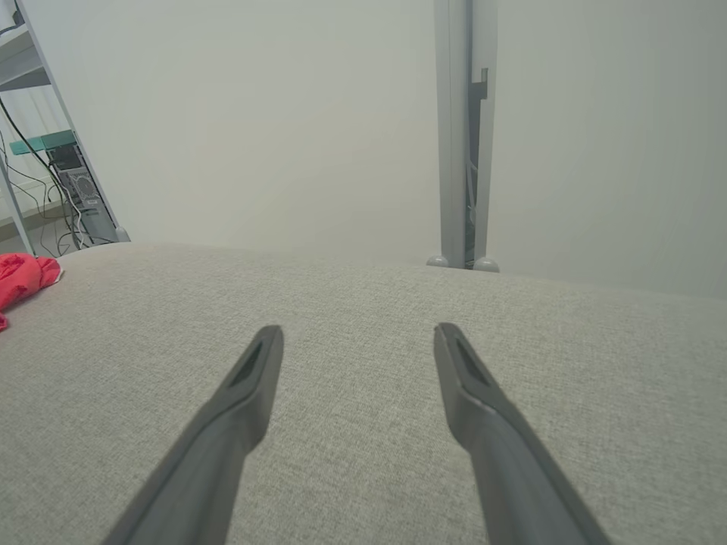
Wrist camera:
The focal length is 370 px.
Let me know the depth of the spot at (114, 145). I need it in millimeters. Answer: That's 886mm.
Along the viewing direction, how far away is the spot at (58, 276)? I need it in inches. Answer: It's about 15.2in away.
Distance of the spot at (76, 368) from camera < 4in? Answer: no
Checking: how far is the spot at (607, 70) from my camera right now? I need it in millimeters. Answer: Somewhere near 416mm.
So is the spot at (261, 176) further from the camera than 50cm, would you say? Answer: yes
